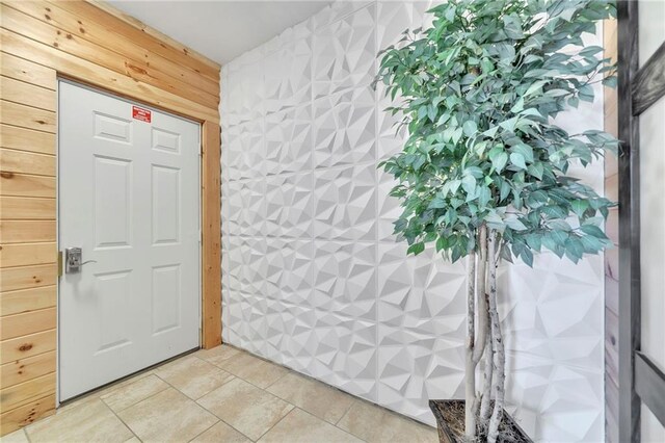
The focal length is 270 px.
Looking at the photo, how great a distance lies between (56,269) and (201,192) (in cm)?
116

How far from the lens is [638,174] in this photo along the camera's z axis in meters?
0.88

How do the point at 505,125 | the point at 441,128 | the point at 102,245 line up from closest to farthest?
the point at 505,125 → the point at 441,128 → the point at 102,245

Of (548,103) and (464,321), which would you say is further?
(464,321)

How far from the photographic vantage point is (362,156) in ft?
5.96

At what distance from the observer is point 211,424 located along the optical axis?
5.35 feet

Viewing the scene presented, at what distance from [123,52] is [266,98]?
1092 millimetres

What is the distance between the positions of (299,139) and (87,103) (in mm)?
1519

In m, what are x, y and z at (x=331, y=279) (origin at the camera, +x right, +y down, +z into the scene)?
(0.00, 0.41, 1.94)

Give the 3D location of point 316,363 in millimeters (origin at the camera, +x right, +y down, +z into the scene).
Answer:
(-121, 1062, 2027)

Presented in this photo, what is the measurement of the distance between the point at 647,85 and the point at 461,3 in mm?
613

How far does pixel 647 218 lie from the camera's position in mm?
842

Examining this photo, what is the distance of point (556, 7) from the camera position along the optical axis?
789mm

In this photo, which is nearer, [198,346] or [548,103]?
[548,103]

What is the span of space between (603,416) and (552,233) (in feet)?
3.32

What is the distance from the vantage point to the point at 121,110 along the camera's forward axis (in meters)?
2.10

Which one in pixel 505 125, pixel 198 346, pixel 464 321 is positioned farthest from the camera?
pixel 198 346

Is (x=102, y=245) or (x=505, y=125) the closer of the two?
(x=505, y=125)

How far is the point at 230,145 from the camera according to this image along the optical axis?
8.64 ft

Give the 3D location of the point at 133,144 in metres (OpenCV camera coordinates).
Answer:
(-1.59, -0.62, 2.16)

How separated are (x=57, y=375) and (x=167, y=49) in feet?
8.46

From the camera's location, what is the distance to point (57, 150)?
179 centimetres

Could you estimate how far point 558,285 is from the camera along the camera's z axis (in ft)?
4.14
